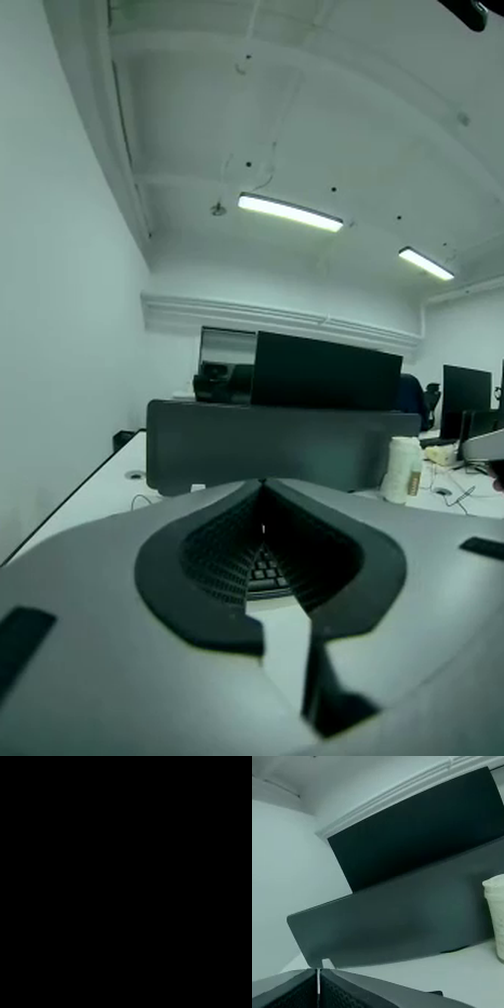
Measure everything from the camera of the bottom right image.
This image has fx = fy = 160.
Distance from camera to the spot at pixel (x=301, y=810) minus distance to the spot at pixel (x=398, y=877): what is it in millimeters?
2529 millimetres
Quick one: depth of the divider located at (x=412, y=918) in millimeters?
463 millimetres
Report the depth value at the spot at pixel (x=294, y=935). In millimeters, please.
542 millimetres
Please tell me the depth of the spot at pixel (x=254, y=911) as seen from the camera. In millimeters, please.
1207 millimetres
